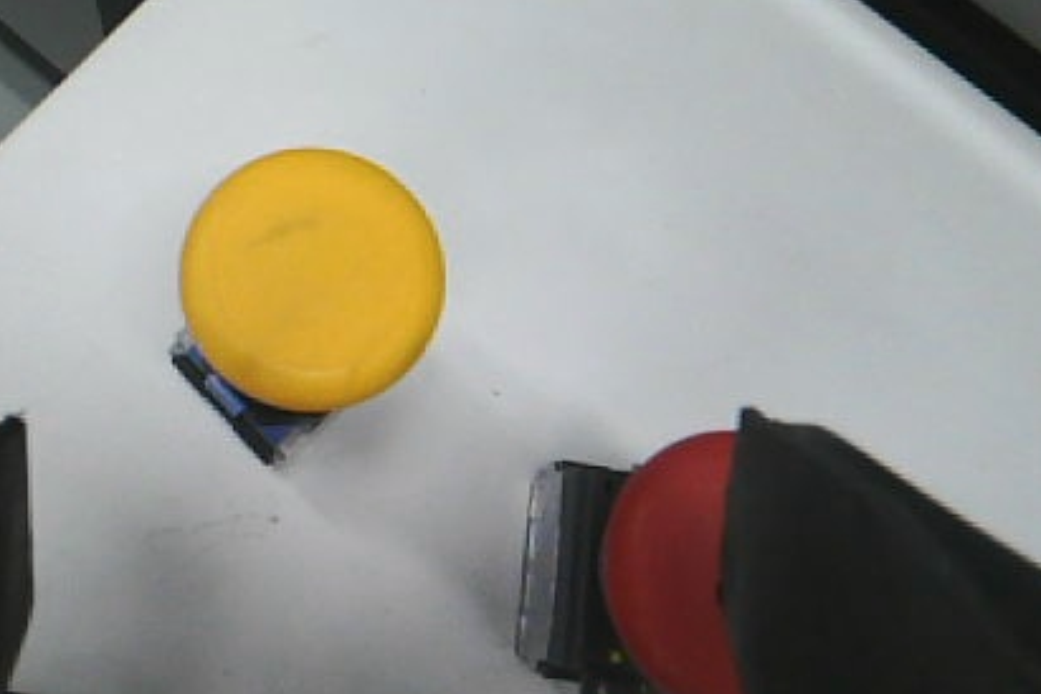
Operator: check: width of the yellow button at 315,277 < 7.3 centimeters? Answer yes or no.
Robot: yes
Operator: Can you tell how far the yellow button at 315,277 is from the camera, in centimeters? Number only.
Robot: 17.5
